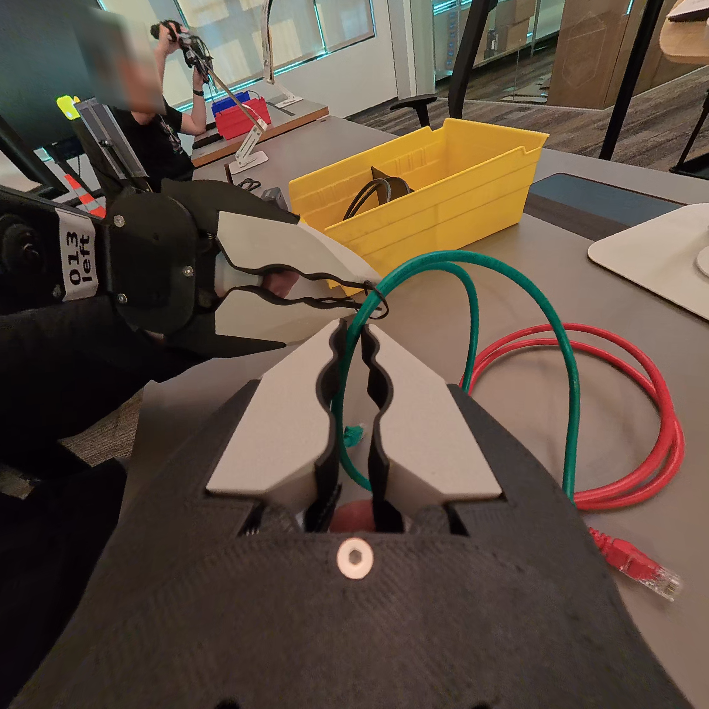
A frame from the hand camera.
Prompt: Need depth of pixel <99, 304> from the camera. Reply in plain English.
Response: Roughly 0.236 m from the viewpoint.

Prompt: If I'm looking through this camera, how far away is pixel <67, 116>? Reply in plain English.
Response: Pixel <67, 116> sits about 2.455 m away.

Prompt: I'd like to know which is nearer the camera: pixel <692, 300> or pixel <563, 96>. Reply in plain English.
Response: Pixel <692, 300> is nearer.

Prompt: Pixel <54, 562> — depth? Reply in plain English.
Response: That's 0.244 m.

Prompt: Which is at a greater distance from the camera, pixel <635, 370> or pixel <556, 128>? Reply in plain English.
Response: Pixel <556, 128>.

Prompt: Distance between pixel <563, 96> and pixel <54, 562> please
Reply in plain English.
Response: Roughly 3.933 m.

